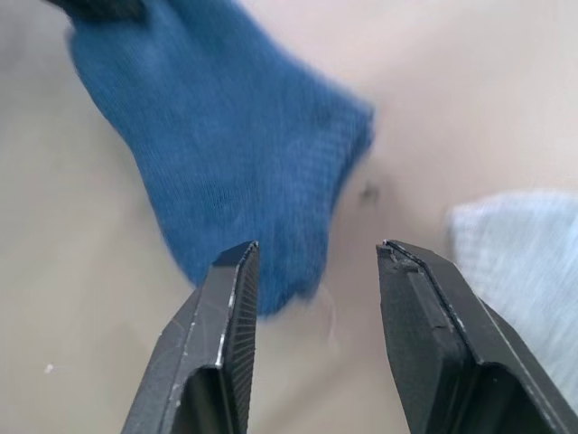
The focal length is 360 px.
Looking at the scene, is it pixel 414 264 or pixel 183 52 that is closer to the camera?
pixel 414 264

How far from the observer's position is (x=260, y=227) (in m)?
0.13

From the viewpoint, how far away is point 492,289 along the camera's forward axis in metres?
0.12

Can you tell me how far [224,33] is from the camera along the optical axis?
16.3 centimetres

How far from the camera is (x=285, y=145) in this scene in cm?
13.8

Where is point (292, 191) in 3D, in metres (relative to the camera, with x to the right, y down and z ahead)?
(0.003, -0.010, 0.133)

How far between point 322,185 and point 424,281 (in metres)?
0.07

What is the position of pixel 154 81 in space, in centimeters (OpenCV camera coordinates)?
(-5.6, -5.9, 15.3)

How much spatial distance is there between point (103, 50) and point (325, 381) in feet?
0.54

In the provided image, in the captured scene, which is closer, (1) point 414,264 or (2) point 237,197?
(1) point 414,264

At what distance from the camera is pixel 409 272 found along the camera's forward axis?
7.6 cm

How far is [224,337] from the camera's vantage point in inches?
2.46

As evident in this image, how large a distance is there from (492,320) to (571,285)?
0.08m

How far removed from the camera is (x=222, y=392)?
0.200 ft

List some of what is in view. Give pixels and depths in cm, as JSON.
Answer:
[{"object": "sock", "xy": [217, 136], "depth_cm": 14.3}]

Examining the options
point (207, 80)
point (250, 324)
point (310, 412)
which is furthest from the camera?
point (207, 80)

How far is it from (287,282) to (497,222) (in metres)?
0.08

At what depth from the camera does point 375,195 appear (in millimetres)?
148
